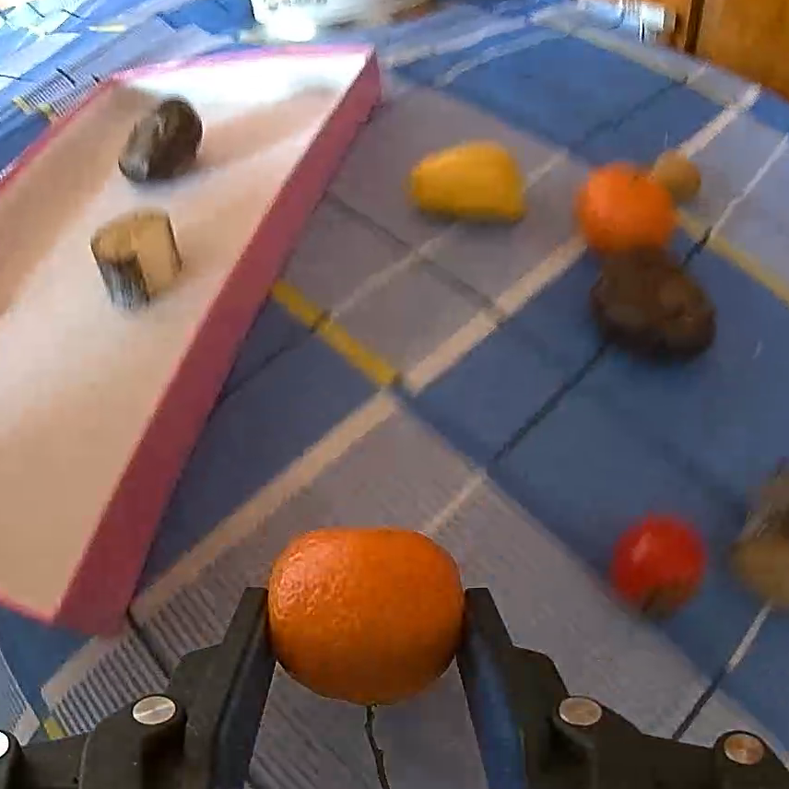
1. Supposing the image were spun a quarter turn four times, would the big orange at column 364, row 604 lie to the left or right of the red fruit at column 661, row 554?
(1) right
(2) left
(2) left
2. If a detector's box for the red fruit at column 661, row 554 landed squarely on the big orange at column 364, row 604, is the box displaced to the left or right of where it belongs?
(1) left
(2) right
(1) left
